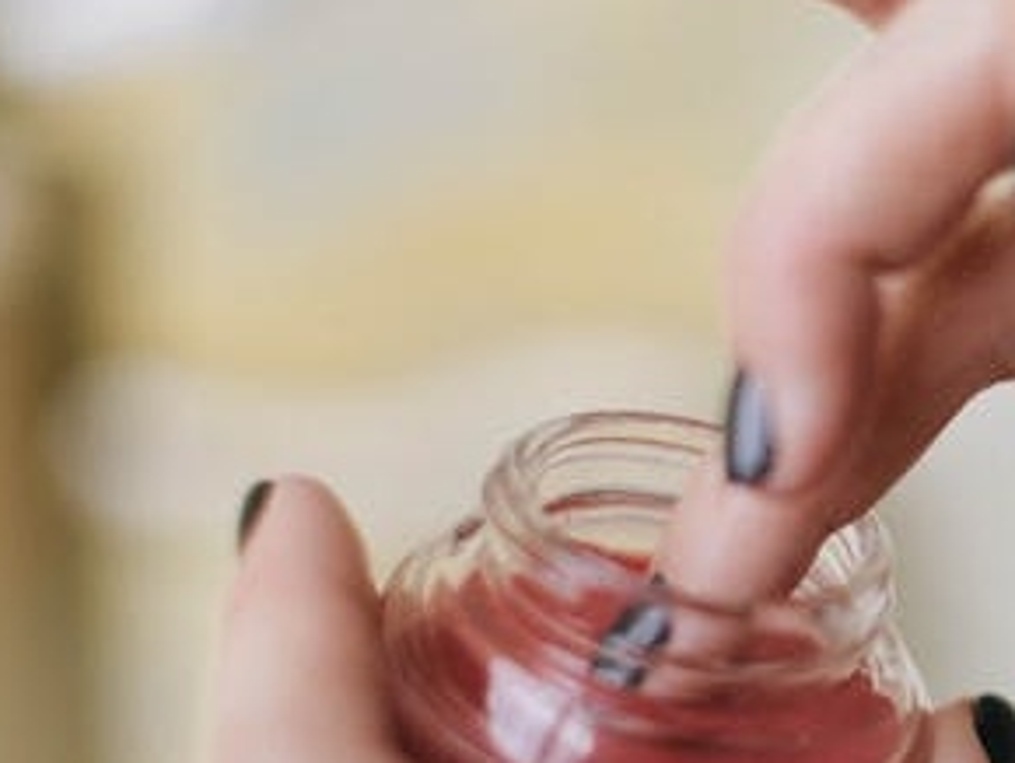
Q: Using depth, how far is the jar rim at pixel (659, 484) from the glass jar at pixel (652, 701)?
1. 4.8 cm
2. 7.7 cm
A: 1. 4.8 cm
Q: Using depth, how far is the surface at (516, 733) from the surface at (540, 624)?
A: 1.1 cm.
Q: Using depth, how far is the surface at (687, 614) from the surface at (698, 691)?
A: 0.7 cm.
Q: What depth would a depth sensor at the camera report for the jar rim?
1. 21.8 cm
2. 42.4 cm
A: 2. 42.4 cm
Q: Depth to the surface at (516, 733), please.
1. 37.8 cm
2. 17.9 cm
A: 1. 37.8 cm
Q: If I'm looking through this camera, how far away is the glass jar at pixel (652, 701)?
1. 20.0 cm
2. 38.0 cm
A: 2. 38.0 cm
